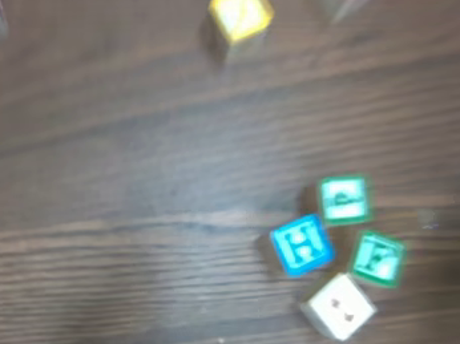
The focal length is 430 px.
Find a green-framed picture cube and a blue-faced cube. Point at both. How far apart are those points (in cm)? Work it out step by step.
Green-framed picture cube: at (379, 250), depth: about 26.8 cm
Blue-faced cube: at (299, 239), depth: about 26.1 cm
Gap in the image plane: about 5.2 cm
Depth gap = 26.8 - 26.1 = 0.7 cm
Distance = sqrt(gap in the image plane^2 + depth gap^2) = sqrt(5.2^2 + 0.7^2) = 5.2 cm
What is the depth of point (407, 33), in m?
0.320
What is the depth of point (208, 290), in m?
0.281
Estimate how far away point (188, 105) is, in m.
0.289
